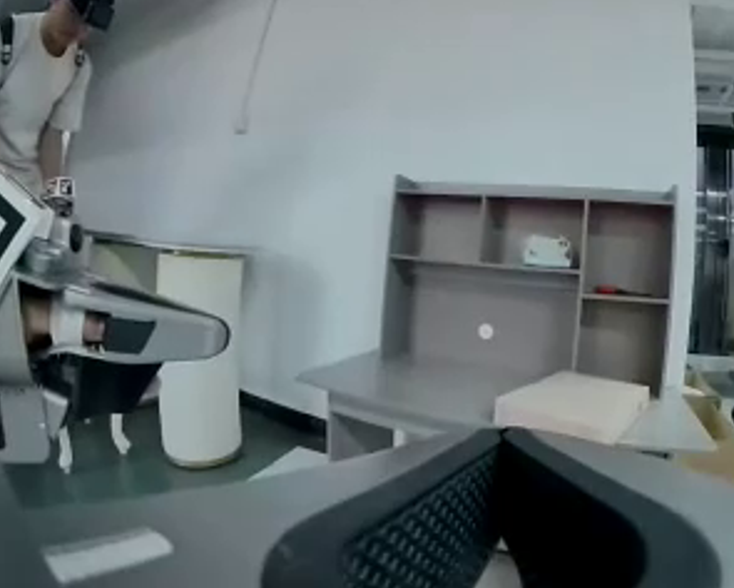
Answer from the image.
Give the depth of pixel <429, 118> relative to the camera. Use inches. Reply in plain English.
From the lens, pixel <429, 118> is about 49.5 inches away.

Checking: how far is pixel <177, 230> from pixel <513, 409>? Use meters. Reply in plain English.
As the crow flies, pixel <177, 230> to pixel <513, 409> is 2.042 meters.

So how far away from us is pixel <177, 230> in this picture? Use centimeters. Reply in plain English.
The camera is separated from pixel <177, 230> by 214.2 centimeters.

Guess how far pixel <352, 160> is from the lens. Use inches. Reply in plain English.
From the lens, pixel <352, 160> is about 57.0 inches away.

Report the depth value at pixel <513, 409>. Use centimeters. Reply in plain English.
Looking through the camera, pixel <513, 409> is about 71.4 centimeters away.

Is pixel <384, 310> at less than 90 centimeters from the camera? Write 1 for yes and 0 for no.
0

